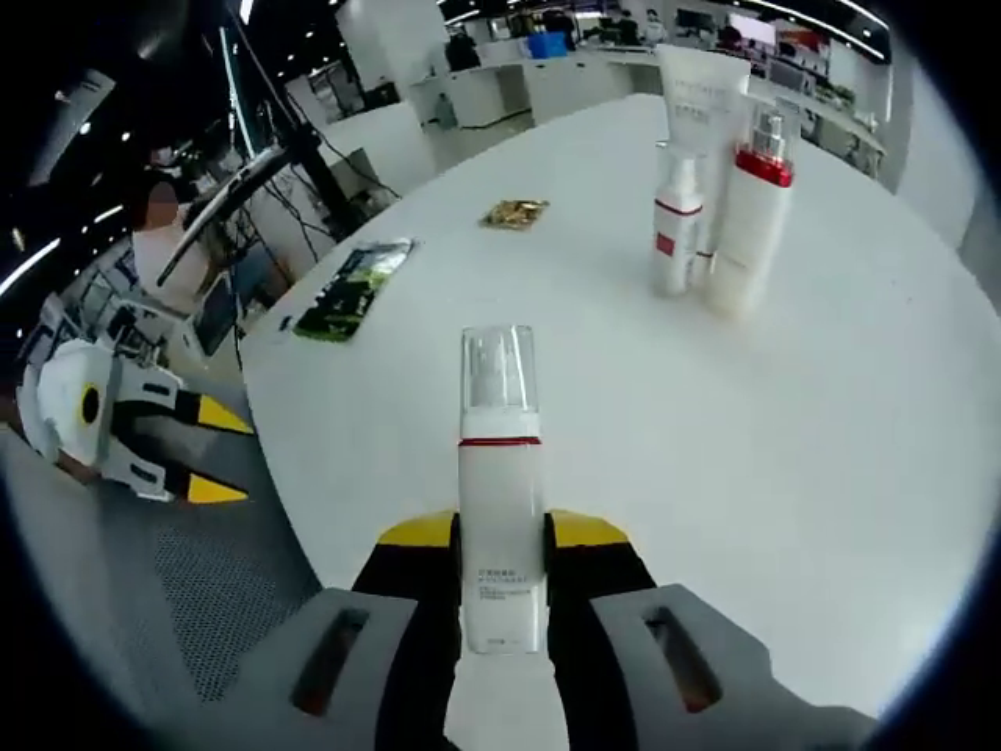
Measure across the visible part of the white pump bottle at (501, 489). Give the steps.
Physical span ≈ 2.7 cm
Opposite edges: (458, 491), (541, 489)
Span in the image = √((541 - 458)² + (491 - 489)²) = 83 px
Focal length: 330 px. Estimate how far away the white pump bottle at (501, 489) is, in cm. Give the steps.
Depth = focal length × physical span / span in the image = 330 × 2.7 / 83 = 10.7 cm
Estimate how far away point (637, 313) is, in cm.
23.6
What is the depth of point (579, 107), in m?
1.969
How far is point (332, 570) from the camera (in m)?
0.176
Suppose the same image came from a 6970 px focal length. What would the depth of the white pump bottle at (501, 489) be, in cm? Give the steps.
Depth = focal length × physical span / span in the image = 6970 × 2.7 / 83 = 226.7 cm
